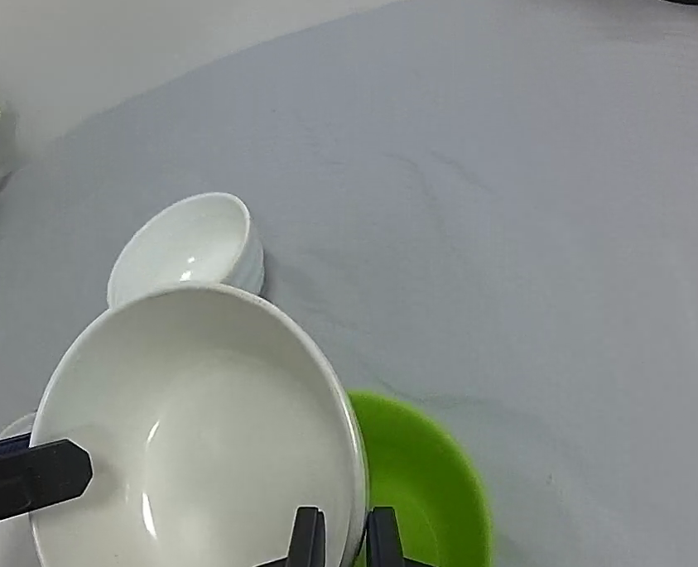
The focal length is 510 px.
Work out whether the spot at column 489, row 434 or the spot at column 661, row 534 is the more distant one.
spot at column 489, row 434
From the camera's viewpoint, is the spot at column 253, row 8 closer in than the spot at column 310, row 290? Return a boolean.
False
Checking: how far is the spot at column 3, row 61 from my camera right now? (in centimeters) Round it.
72
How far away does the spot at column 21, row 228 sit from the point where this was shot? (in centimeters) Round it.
67
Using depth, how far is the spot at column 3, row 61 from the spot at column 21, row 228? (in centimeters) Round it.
36
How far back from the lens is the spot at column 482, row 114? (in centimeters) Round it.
44
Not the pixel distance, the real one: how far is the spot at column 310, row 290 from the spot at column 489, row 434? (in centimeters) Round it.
17
